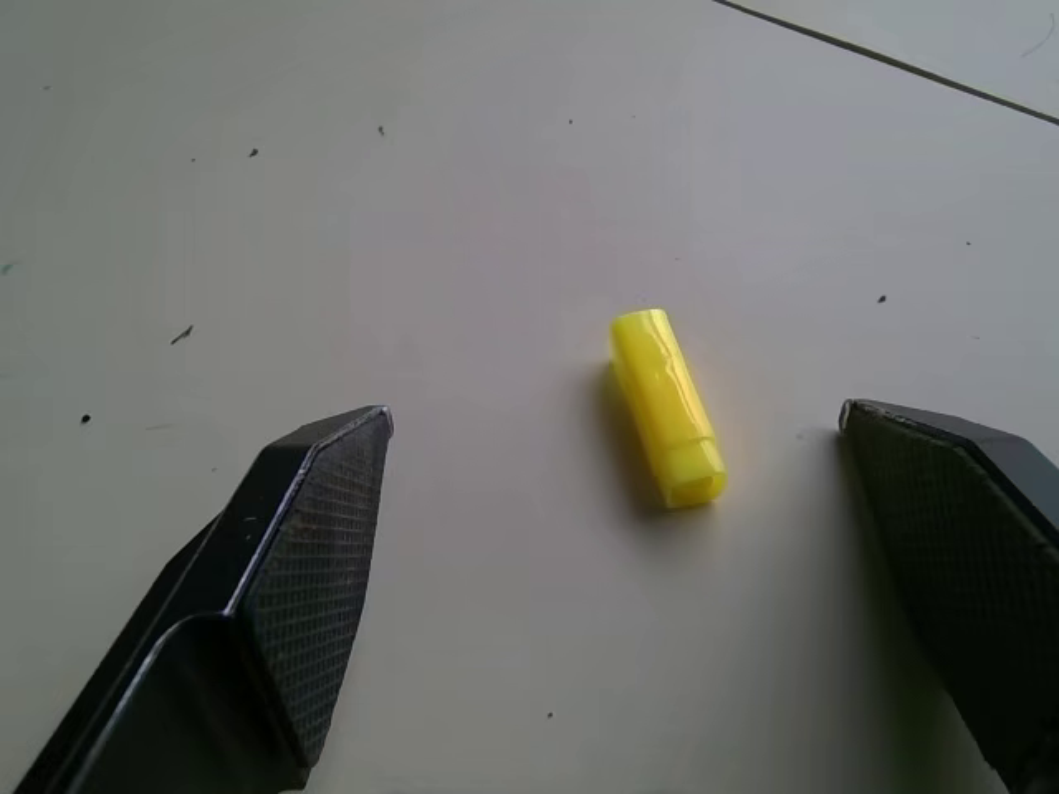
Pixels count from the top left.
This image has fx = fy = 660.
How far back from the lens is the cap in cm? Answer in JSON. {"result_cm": 9.6}
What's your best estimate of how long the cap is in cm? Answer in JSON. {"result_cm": 3.2}
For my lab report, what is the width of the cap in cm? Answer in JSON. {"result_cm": 1.1}
